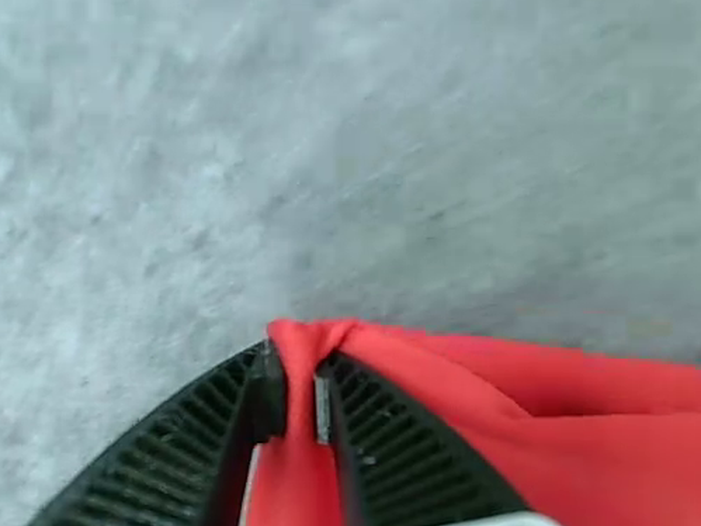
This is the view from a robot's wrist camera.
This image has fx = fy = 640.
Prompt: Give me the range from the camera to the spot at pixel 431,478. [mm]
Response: About 89 mm from the camera.

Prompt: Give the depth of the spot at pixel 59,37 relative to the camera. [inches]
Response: It's about 5.1 in away.

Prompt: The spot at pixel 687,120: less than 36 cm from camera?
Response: yes

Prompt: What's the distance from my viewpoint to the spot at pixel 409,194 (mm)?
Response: I'd estimate 143 mm.

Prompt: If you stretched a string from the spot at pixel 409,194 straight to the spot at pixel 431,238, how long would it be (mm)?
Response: Looks like 11 mm.

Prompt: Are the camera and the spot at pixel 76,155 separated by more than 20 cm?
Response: no

